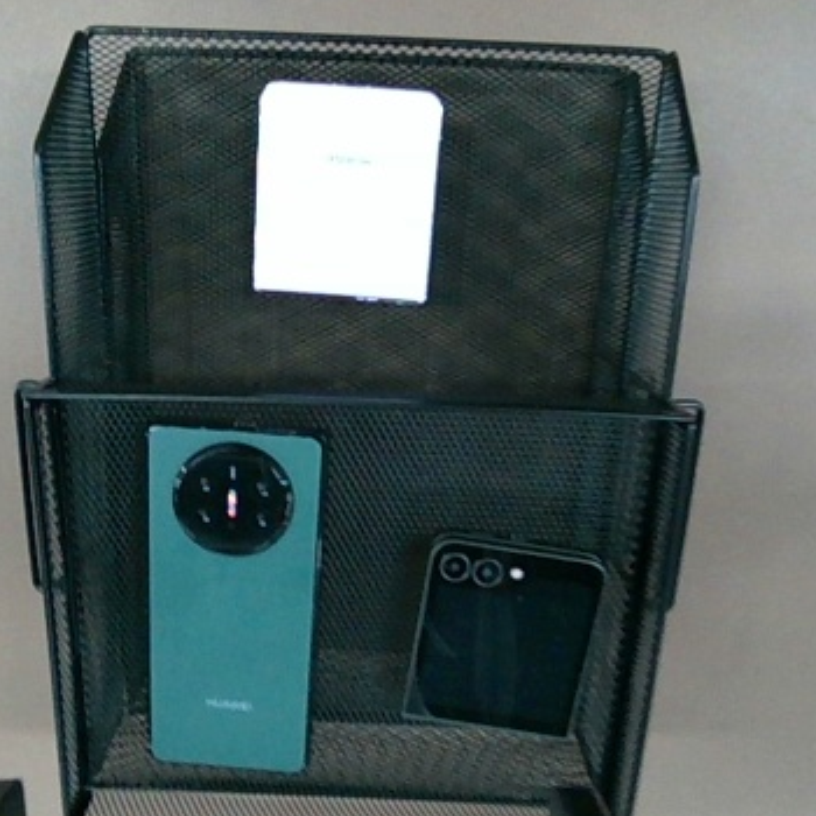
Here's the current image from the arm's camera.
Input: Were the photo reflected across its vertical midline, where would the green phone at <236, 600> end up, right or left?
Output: Right
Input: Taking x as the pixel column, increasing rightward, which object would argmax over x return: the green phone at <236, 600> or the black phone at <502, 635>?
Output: The black phone
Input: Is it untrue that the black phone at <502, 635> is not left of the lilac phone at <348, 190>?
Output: No
